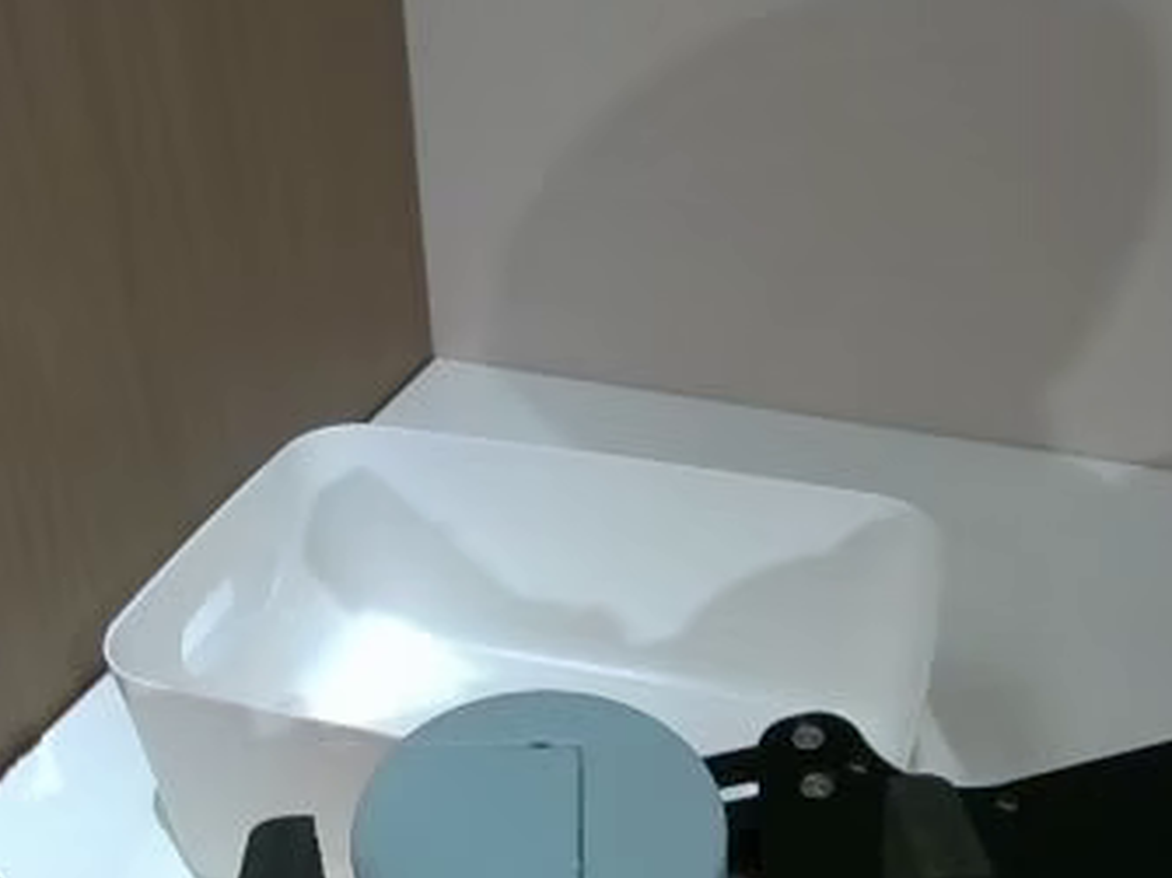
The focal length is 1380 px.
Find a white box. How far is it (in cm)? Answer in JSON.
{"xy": [397, 575], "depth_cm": 68.7}
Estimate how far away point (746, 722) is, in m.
0.64
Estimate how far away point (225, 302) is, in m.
0.74
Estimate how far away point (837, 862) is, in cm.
21.9
